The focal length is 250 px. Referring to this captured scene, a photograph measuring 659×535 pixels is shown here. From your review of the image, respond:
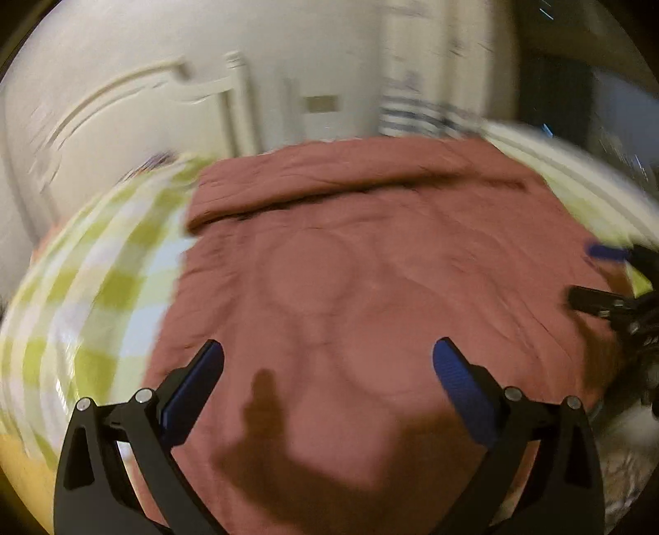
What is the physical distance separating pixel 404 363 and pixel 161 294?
230 millimetres

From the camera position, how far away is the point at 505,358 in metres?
0.120

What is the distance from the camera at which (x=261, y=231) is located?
0.243 metres

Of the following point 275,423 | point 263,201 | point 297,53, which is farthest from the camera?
point 297,53

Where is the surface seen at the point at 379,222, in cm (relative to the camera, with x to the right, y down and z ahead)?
(4.8, -4.6, 23.5)

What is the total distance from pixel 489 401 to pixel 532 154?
0.714m

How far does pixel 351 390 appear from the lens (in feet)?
0.406

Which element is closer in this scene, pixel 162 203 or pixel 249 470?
pixel 249 470

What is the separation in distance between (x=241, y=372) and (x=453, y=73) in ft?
3.394

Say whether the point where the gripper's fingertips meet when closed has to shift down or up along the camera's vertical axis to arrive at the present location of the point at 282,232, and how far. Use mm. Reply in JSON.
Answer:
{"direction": "up", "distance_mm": 72}

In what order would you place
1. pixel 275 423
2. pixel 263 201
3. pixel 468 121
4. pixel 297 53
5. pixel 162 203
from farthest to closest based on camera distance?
pixel 297 53 → pixel 468 121 → pixel 162 203 → pixel 263 201 → pixel 275 423

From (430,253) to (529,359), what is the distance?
11.3 cm

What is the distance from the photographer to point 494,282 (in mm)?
160

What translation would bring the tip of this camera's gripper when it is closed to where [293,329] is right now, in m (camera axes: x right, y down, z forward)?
(-0.022, 0.002, 0.026)

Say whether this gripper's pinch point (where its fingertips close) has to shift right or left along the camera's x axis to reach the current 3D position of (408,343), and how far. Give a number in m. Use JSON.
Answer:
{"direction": "right", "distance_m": 0.047}

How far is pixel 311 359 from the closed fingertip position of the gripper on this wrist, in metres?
0.021

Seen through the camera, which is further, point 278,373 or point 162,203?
point 162,203

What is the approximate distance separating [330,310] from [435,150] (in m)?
0.285

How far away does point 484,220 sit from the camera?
0.736 feet

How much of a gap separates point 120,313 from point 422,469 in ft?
0.953

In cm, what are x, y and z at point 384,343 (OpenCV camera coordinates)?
(3.3, 4.2, 14.3)

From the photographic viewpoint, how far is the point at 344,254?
20.7 centimetres

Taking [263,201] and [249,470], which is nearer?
[249,470]

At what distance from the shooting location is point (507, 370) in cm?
11.5

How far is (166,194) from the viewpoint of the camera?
381 mm

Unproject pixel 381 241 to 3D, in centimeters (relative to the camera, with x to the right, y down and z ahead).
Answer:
(4.5, -2.5, 21.3)

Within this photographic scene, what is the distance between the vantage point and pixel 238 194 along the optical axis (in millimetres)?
263
